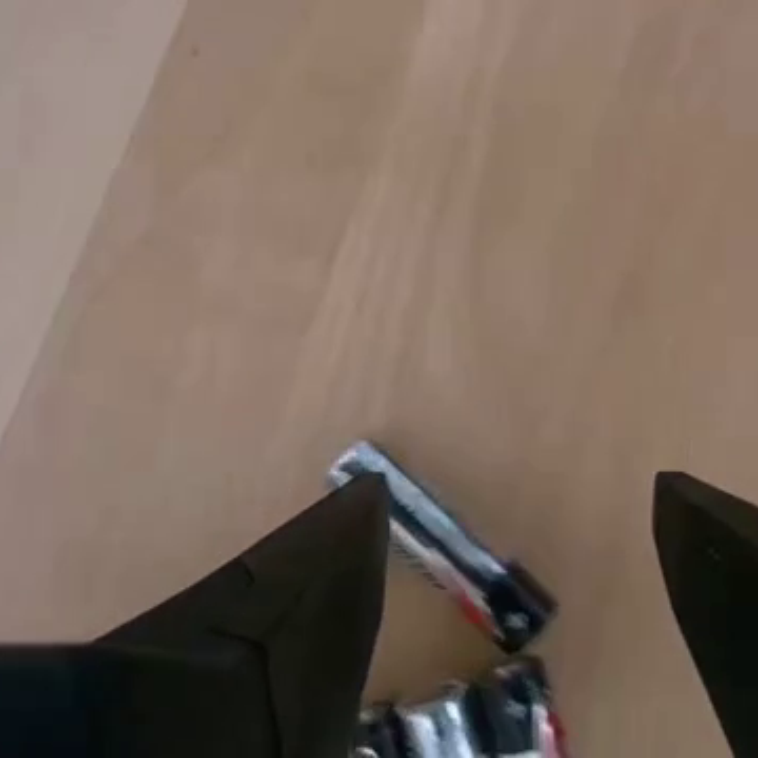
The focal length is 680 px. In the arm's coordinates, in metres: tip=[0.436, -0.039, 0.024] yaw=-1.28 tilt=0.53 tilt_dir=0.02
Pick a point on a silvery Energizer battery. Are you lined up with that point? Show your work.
Silvery Energizer battery: at (506, 601)
Going straight down, the gripper lands at: (492, 502)
Gap right in the picture ≈ 0.001 m
Gap up in the picture ≈ -0.018 m
Picture right, in the arm's axes = (cos(yaw), sin(yaw)) = (cos(-1.28), sin(-1.28)) = (0.287, -0.958)
Picture up, in the arm's axes = (-sin(yaw), cos(yaw)) = (0.958, 0.287)
Move = gap right × picture right + gap up × picture up = 0.001 × (0.287, -0.958) + (-0.018) × (0.958, 0.287) = (-0.017, -0.006) m
Goal = tip + move = (0.436, -0.039) + (-0.017, -0.006) = (0.419, -0.045) m
Distance to move = √((-0.017)² + (-0.006)²) = 0.018 m
Lined up (within 0.02 m)? 0.018 < 0.02, so yes
